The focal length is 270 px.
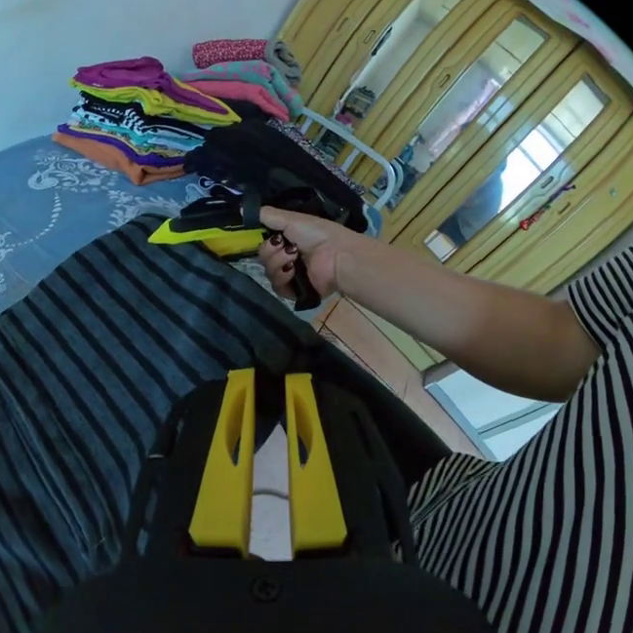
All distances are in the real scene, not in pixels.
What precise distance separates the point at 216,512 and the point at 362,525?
39 mm

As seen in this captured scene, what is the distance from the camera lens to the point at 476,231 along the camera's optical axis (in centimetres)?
154.0

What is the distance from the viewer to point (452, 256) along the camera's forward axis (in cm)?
160.5

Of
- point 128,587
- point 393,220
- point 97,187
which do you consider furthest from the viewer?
point 393,220

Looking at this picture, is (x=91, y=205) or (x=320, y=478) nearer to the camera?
(x=320, y=478)

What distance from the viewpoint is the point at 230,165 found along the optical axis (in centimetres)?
65.2

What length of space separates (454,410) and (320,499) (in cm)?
230.8

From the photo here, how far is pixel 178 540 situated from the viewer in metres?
0.04

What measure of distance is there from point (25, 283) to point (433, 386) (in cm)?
229.7

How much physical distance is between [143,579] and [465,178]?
71.69 inches

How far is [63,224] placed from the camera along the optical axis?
47.2 cm

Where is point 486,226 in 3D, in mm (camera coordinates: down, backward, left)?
(-567, -1473, -1006)

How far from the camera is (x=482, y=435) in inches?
77.04

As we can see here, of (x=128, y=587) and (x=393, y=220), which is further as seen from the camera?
(x=393, y=220)

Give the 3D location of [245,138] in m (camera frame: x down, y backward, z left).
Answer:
(-0.458, -0.621, 0.155)

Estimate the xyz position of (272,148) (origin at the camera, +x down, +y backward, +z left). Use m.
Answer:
(-0.429, -0.638, 0.091)

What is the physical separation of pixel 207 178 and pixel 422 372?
2.01m

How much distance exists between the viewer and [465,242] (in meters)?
1.58

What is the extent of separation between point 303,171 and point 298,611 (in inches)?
29.82

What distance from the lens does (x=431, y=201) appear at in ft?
5.04

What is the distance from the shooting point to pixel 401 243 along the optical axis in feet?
5.65

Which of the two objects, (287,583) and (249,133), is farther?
(249,133)

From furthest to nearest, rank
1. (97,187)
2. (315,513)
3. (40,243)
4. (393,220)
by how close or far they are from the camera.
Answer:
(393,220)
(97,187)
(40,243)
(315,513)
